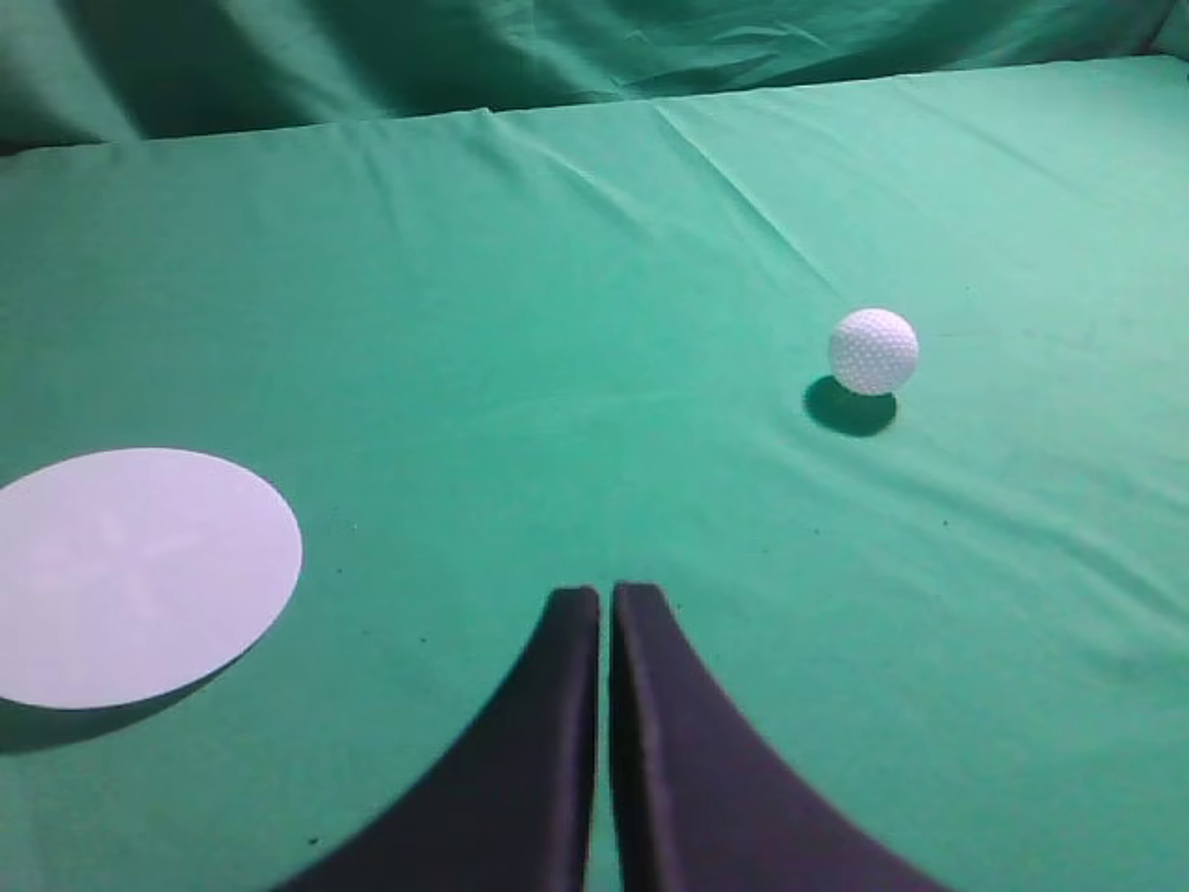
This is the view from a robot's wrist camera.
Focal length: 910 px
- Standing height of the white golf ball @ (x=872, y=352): 4 centimetres
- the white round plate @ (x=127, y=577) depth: 32 centimetres
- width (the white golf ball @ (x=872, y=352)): 4 centimetres
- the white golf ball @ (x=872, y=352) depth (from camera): 40 centimetres
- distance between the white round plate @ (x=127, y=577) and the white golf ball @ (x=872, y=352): 31 centimetres
